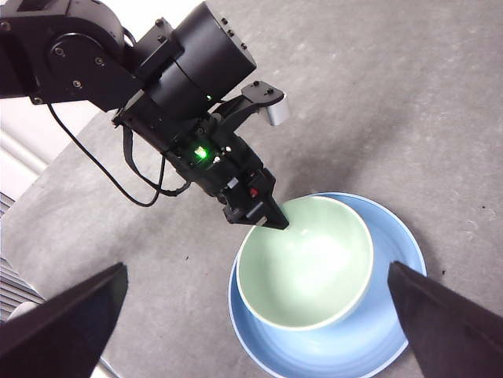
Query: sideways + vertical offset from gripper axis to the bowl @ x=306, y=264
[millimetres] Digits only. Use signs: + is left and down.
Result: -51, 138
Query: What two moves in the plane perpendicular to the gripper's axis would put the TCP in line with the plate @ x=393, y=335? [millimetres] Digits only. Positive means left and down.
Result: -119, 163
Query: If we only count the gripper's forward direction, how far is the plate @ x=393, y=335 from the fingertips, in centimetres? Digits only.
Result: 14.2
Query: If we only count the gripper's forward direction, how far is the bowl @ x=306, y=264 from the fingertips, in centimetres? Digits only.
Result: 21.5
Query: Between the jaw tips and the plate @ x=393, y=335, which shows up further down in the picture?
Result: the plate @ x=393, y=335
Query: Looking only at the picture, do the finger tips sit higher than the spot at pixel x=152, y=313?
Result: yes
